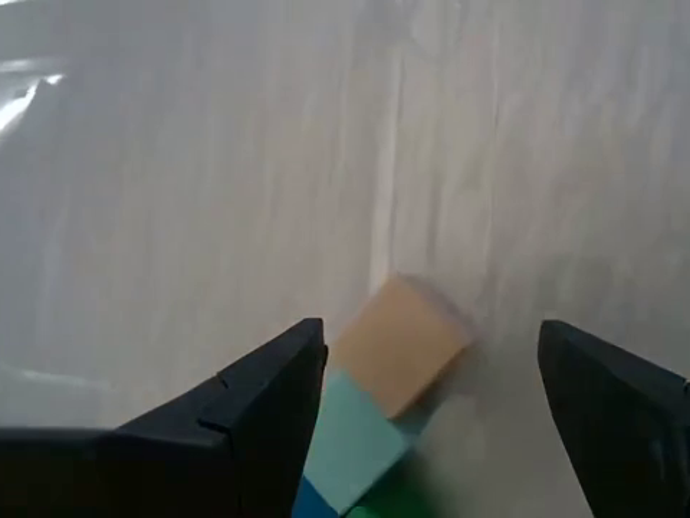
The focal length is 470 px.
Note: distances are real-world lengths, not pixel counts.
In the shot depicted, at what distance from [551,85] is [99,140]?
7.26 inches

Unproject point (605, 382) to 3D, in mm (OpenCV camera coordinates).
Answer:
(43, 20, 74)

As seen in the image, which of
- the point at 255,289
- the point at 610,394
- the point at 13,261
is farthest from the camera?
the point at 13,261

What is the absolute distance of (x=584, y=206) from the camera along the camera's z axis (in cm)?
14.1

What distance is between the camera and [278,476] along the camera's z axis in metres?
0.079

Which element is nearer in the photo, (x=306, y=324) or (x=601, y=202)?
(x=306, y=324)

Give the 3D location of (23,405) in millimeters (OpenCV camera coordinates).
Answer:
(-141, 65, 213)

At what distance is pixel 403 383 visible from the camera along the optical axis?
0.445ft

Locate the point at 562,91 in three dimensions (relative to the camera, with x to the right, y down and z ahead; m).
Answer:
(0.070, -0.054, 0.146)

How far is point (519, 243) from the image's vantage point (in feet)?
0.481

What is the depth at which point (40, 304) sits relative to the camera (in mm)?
214

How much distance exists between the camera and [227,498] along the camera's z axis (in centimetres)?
6.1

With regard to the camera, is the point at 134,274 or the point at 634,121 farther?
the point at 134,274

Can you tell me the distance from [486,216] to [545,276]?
0.027m

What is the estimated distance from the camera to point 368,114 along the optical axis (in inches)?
6.61

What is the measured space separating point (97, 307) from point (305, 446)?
148mm

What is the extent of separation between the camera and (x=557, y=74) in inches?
5.77

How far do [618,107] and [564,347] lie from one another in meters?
0.093

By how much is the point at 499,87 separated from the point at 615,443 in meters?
0.119

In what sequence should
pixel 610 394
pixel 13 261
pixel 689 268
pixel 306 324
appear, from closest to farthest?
1. pixel 610 394
2. pixel 306 324
3. pixel 689 268
4. pixel 13 261

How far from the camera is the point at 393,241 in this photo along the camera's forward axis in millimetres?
161

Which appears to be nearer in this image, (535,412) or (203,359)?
(535,412)

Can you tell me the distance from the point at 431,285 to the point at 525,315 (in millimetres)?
31
